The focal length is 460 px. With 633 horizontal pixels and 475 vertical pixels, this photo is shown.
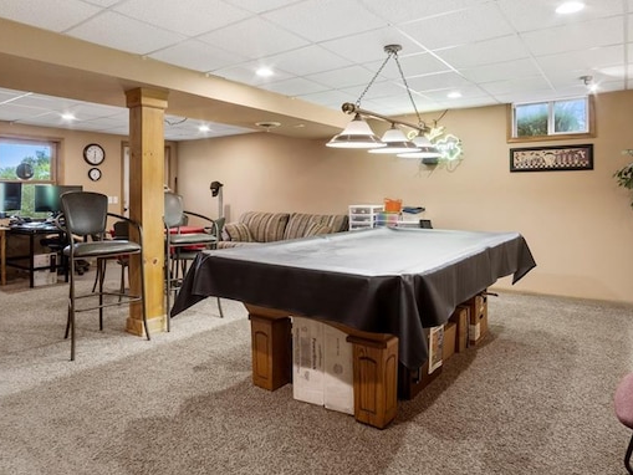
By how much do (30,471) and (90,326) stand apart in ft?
7.97

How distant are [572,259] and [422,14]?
153 inches

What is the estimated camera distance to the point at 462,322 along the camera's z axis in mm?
3625

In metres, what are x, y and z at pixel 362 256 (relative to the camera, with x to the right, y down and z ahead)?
(0.30, 0.12, 3.02)

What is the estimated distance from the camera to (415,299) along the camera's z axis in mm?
2162

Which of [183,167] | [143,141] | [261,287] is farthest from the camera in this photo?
[183,167]

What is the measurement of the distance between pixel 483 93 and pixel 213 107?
3.11 metres

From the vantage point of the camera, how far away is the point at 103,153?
8360mm

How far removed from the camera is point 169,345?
381 cm

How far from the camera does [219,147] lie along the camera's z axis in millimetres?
9140

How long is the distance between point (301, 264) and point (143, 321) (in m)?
2.08

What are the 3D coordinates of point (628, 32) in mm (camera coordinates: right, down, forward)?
(2292, -1503, 3442)

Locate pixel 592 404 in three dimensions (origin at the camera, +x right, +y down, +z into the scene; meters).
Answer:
(1.61, 0.98, 2.75)

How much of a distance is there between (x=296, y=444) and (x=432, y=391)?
1.06m

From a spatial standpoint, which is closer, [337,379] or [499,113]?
[337,379]

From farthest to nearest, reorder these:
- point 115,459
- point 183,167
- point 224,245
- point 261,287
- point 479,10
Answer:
point 183,167
point 224,245
point 479,10
point 261,287
point 115,459

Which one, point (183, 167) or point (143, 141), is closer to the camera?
point (143, 141)

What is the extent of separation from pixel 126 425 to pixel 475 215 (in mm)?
5083

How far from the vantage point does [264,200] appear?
848 centimetres

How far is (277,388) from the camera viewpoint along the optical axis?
294cm

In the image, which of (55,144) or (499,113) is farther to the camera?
(55,144)

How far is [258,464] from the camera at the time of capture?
211 centimetres

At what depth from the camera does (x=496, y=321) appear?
456cm
